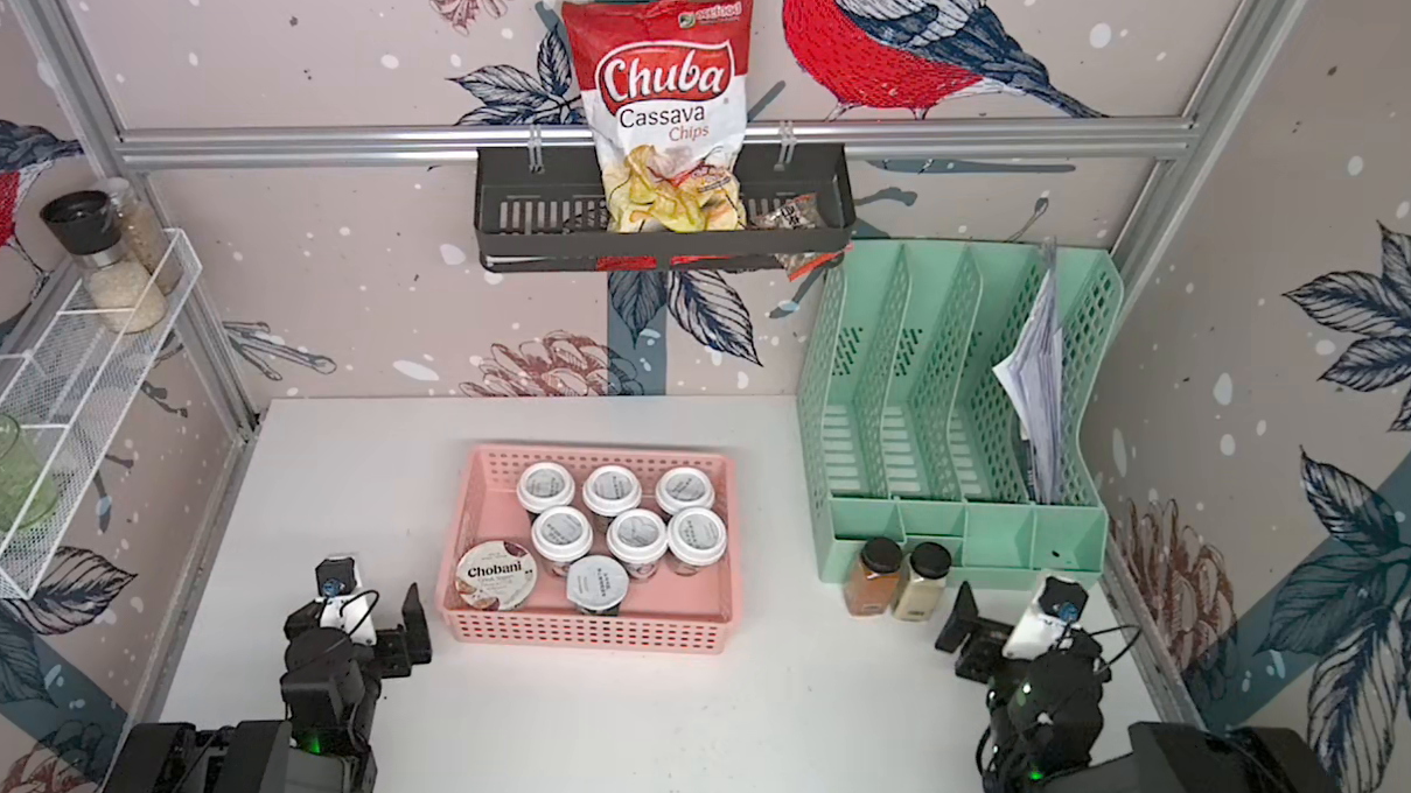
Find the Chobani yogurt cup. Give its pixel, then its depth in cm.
(496, 575), 99.4 cm
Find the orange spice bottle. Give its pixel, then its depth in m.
(864, 595), 0.977 m
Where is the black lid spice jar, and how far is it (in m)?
(88, 222), 0.796 m
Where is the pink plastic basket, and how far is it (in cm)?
(559, 546), 99.7 cm
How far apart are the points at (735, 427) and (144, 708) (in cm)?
84.4
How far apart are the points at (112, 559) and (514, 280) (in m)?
0.593
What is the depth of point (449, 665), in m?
0.985
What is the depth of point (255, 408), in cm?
126.9
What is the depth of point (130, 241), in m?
0.853
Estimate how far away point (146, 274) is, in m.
0.863
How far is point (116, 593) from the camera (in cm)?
98.3
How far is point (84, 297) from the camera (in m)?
0.854
